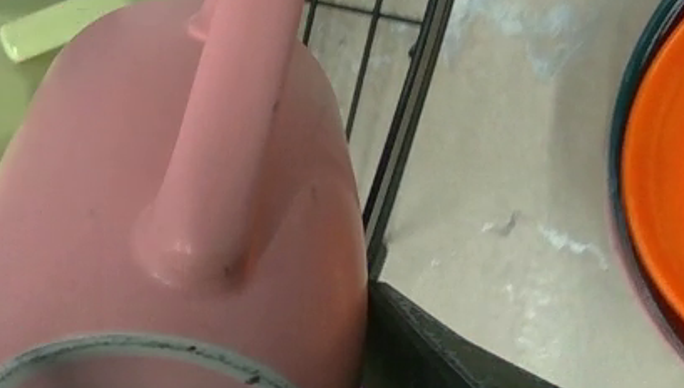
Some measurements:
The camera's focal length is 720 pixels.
How far is it from the spot at pixel (219,19) over to the spot at pixel (607,213)? Measure in inches. Just the number.
Answer: 9.4
Please report how much more distance separates the camera from the spot at pixel (619,313) than from the spot at pixel (636,104). Measure in inches. Just the number.
Answer: 2.7
Which is the closer of the two, the spot at pixel (428,375) or the spot at pixel (492,61)?
Answer: spot at pixel (428,375)
How far is the spot at pixel (219,19) from me, looking through this camera? Measure in inches. Just the number.
Answer: 4.1
